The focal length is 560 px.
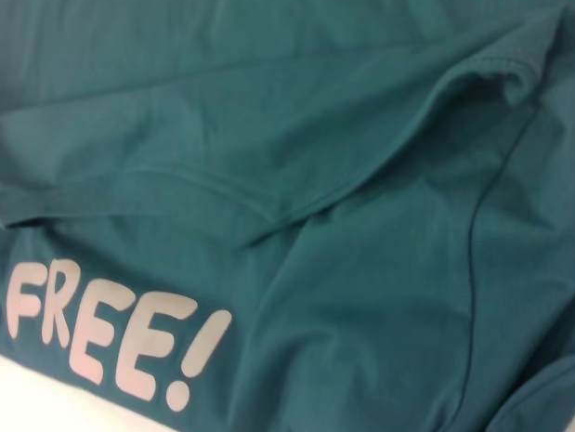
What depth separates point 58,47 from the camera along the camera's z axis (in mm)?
390

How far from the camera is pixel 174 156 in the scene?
0.32 metres

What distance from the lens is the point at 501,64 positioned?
23.3cm

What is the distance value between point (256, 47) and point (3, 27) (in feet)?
0.79

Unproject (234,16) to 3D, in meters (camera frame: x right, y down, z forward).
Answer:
(-0.029, -0.110, 0.313)

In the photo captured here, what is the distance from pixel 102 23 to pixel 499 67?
0.838 ft

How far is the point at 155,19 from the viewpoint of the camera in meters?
0.34

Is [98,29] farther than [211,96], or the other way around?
[98,29]

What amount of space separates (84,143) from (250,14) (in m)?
0.13

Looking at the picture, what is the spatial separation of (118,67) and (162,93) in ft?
0.16

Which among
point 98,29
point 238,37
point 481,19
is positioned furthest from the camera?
point 98,29

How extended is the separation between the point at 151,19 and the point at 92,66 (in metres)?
0.05

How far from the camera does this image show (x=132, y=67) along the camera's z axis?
34.9 centimetres

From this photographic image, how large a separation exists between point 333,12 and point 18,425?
308mm

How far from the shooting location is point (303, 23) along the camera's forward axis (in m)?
0.29

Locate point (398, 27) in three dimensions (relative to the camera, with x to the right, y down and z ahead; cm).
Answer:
(5.2, -8.9, 26.6)

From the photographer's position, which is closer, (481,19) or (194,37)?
(481,19)

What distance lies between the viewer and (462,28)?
0.25 metres

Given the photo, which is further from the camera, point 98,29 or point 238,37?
point 98,29

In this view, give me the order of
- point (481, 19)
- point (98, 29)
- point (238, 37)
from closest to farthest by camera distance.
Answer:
point (481, 19)
point (238, 37)
point (98, 29)

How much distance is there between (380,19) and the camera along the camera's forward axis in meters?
0.27

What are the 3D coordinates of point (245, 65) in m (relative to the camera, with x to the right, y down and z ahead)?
(-0.023, -0.081, 0.305)

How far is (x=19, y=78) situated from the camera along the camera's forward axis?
0.41m
